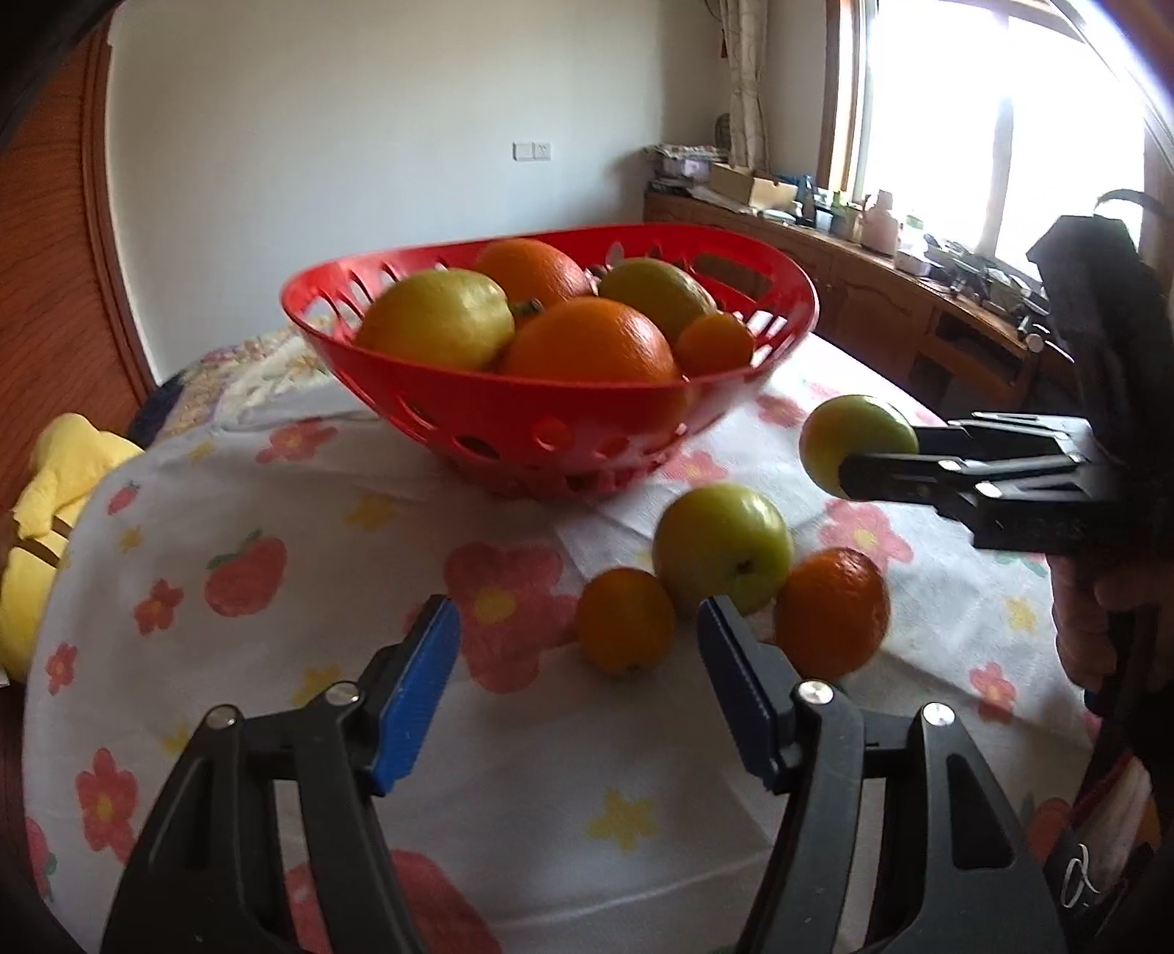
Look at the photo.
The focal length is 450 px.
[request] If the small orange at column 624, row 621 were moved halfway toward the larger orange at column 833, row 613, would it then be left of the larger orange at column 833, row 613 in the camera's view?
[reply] yes
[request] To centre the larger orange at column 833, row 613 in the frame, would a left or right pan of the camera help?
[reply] right
